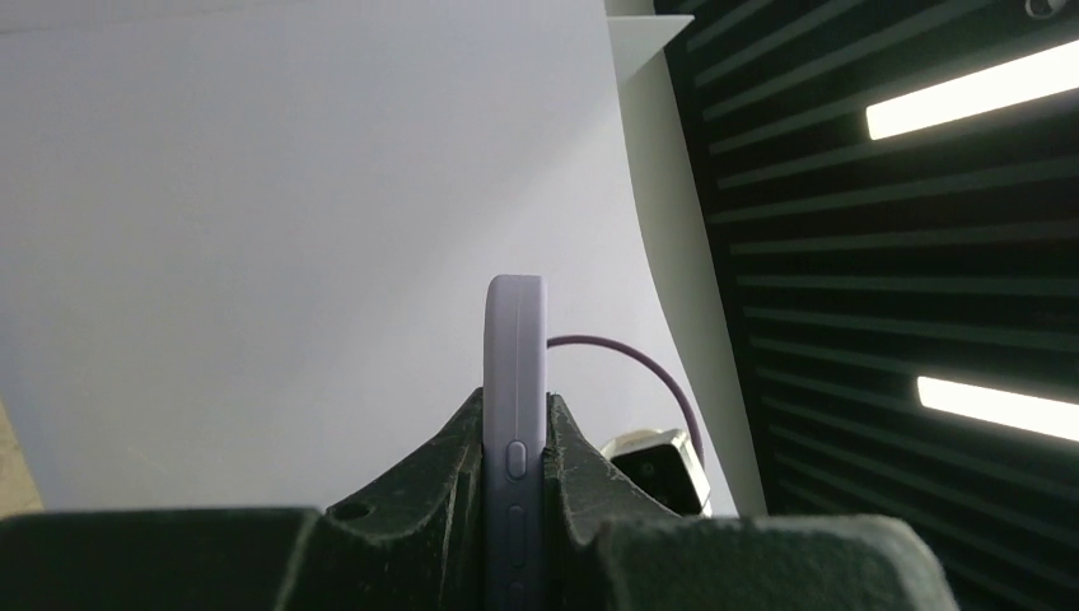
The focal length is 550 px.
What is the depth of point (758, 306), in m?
2.527
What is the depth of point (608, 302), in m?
0.932
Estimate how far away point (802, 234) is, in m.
2.196
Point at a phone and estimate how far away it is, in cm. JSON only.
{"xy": [514, 323], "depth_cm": 10.5}
